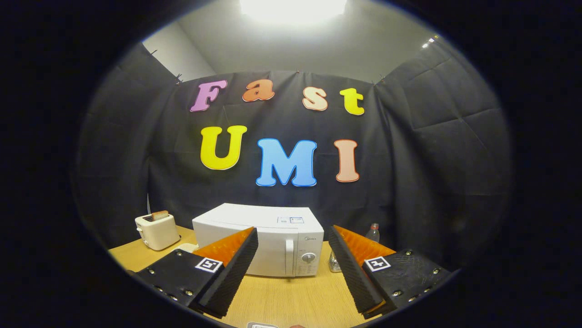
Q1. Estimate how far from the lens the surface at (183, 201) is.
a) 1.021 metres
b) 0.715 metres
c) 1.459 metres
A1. b

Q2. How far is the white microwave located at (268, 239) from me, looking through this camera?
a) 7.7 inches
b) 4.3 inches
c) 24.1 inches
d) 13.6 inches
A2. d

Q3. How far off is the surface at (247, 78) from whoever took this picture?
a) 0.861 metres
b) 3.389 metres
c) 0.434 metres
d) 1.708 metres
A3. a

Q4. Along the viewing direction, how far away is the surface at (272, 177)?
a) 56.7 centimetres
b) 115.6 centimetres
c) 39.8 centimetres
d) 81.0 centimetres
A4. d

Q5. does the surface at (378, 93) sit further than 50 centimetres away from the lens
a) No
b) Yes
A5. b

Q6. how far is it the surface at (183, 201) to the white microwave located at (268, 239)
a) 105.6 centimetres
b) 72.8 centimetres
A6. b

